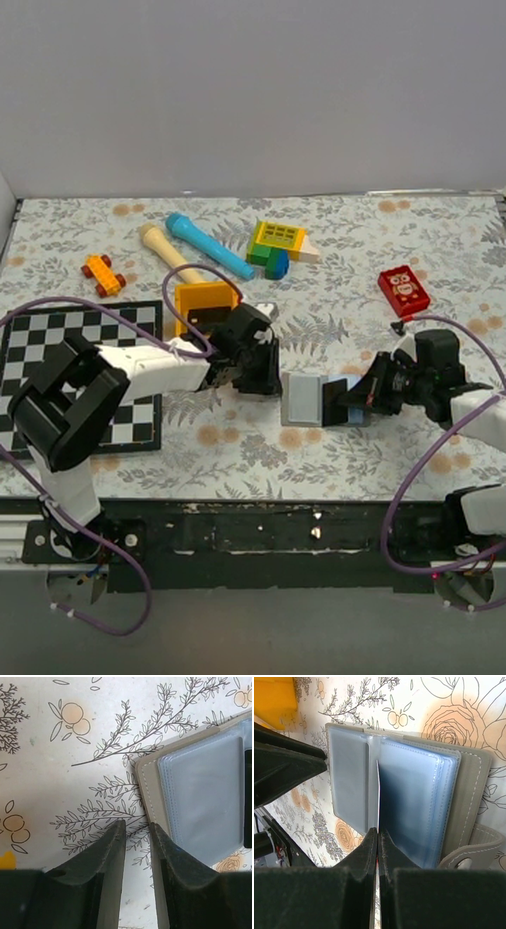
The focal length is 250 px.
If the hand keeps moving straight where it points, how far until the fingertips are level with the open wallet located at (196, 796)? Measure in m.
=> About 0.02 meters
Can you see if the open wallet located at (196, 796) is left of the fingertips?
=> No
